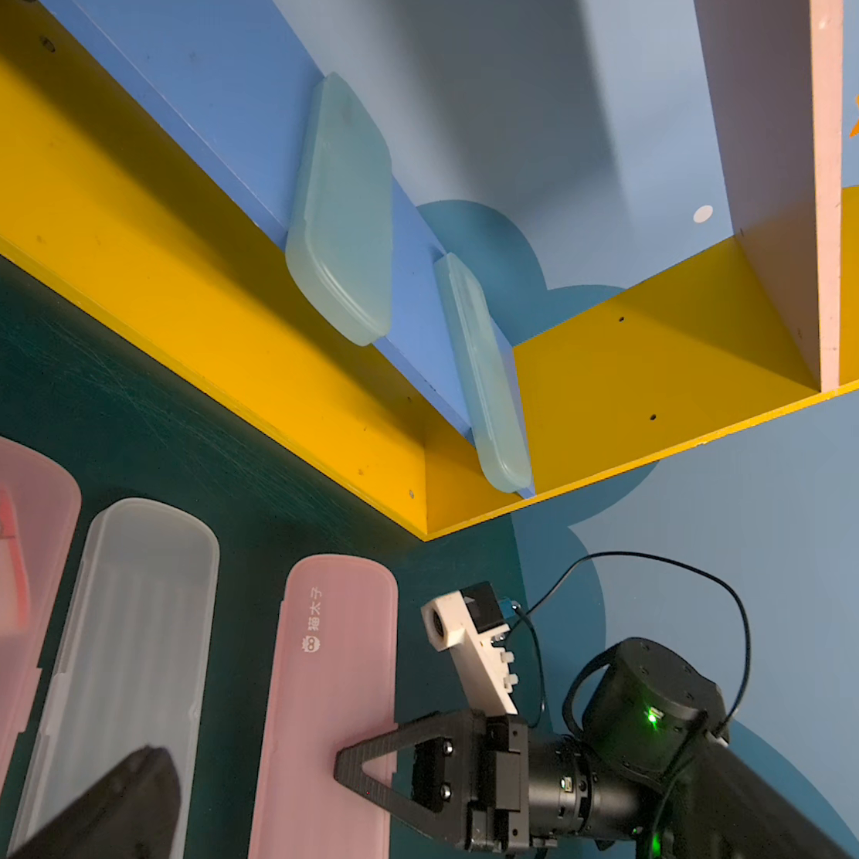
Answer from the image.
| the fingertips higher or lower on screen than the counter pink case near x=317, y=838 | higher |
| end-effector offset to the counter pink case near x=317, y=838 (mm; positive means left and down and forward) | 63, 210, 102 |
